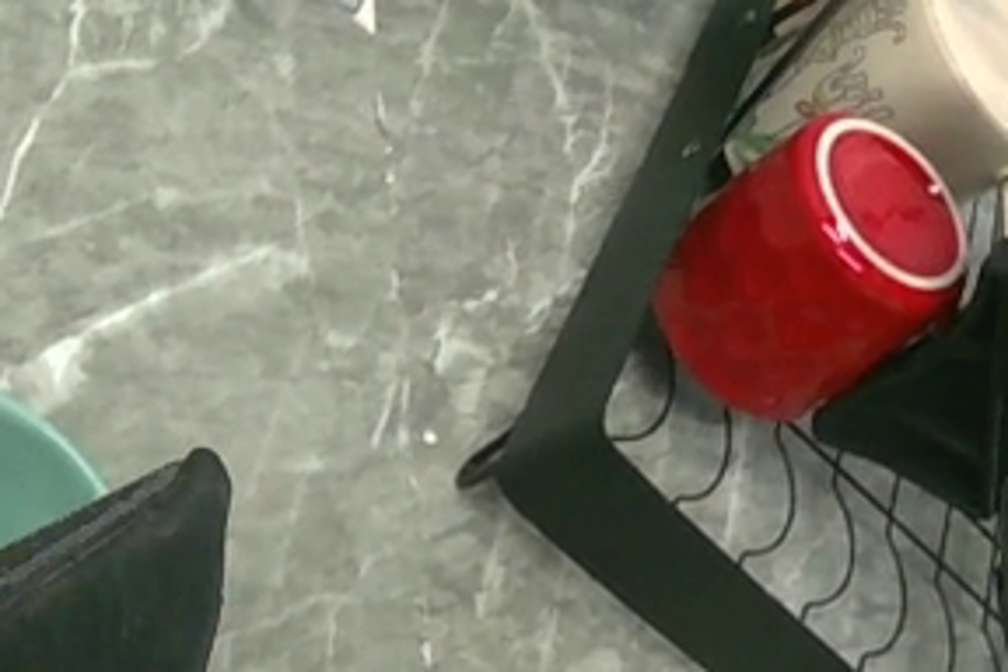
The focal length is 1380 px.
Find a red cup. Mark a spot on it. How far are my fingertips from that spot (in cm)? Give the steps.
Where the fingertips would meet: pixel (609, 501), depth ≈ 14.9 cm
Red cup: pixel (820, 260), depth ≈ 45.6 cm
Ahead = object depth - fingertip depth = 45.6 - 14.9 = 30.7 cm
Right of the fingertips ≈ 5.8 cm
Down from the fingertips ≈ -4.3 cm
Total distance = √(ahead² + right² + down²) = √(30.7² + 5.8² + (-4.3)²) = 31.5 cm
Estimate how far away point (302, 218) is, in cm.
44.8
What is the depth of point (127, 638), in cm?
12.2
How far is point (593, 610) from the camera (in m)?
0.47
